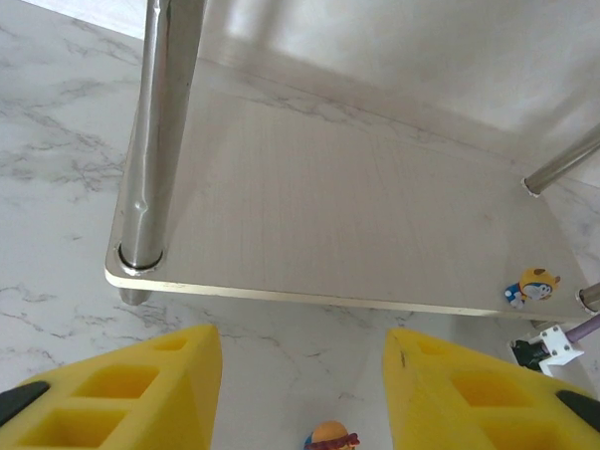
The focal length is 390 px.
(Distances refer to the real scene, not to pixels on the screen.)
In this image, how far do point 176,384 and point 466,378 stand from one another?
0.051 meters

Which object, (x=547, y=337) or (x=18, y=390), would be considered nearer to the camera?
(x=18, y=390)

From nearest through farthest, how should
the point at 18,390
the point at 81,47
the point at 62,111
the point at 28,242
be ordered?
the point at 18,390
the point at 28,242
the point at 62,111
the point at 81,47

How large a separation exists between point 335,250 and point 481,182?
0.815 ft

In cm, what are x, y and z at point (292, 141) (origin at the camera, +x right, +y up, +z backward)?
(-0.8, 7.9, -37.3)

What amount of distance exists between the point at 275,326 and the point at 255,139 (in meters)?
0.167

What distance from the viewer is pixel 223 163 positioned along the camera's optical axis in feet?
1.066

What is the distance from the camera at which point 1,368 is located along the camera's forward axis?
24.7 cm

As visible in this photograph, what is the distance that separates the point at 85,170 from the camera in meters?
0.343

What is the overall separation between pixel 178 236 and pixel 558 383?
24.5 centimetres

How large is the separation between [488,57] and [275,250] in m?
0.408

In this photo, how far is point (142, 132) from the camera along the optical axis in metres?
0.181

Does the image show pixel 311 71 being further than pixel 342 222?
Yes

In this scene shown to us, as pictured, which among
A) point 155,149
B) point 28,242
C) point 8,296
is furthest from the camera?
point 28,242

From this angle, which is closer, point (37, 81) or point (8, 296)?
point (8, 296)

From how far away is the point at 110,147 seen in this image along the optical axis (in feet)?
1.200

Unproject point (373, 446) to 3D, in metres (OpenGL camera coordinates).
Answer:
(0.060, -0.181, -0.315)

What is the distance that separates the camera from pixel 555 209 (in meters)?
0.642

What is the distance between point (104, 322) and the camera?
0.936 ft

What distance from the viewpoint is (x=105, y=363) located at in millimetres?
71

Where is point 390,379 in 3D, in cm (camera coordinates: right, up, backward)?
(2.1, -3.6, -8.9)

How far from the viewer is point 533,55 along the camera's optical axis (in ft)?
1.646

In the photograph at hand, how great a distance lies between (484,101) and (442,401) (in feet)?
1.951
